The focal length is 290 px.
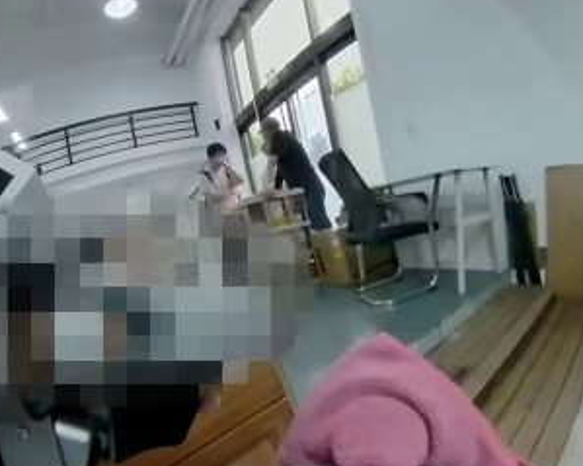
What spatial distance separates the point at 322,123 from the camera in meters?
3.833

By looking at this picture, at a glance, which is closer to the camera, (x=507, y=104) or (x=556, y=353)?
(x=556, y=353)

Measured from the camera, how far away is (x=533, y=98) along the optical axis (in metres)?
1.503

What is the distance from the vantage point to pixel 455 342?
1153 mm

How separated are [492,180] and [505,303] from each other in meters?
0.814

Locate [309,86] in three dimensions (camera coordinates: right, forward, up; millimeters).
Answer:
(154, 3908, 1902)

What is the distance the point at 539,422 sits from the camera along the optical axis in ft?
1.985

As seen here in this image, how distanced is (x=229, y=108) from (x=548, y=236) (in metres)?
5.502

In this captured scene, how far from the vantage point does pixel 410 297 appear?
1.690 metres

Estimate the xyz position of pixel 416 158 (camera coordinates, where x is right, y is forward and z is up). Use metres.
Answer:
(1.000, 2.377, 0.665)

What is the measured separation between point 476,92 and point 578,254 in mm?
1332

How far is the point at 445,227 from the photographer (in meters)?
2.083

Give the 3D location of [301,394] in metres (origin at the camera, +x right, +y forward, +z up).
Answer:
(0.011, 1.001, -0.596)

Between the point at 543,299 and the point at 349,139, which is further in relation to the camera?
the point at 349,139

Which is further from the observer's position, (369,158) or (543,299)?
(369,158)

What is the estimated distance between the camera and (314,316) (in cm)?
184.1

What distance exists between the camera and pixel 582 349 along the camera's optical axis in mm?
841

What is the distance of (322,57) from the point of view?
3.522 meters

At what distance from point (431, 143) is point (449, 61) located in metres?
0.641

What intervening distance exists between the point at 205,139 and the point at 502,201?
228.11 inches

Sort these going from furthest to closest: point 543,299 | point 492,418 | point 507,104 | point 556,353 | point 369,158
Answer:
point 369,158, point 507,104, point 543,299, point 556,353, point 492,418

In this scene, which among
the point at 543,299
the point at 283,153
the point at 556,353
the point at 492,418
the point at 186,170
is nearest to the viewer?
the point at 492,418

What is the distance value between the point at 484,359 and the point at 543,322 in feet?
2.059
